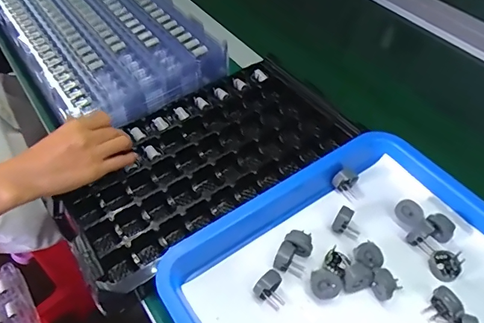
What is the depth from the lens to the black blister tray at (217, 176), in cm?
52.5
